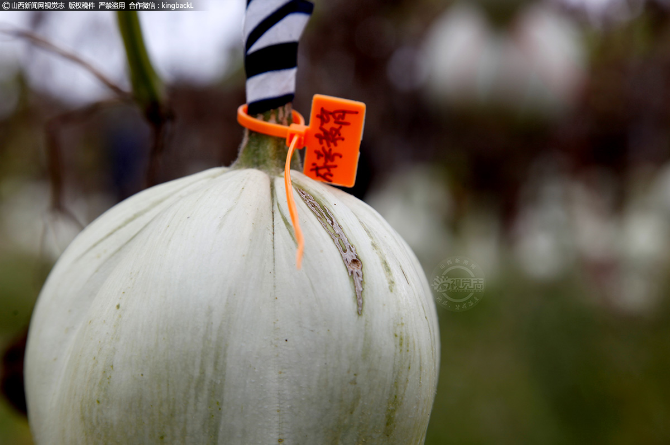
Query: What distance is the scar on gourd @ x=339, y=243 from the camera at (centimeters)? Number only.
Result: 20.4
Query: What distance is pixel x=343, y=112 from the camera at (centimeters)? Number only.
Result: 22.1
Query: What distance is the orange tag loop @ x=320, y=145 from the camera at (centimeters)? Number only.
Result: 22.5
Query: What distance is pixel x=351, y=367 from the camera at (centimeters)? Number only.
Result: 19.3
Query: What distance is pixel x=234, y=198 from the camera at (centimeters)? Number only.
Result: 20.7
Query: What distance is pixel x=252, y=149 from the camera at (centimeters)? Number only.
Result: 22.7
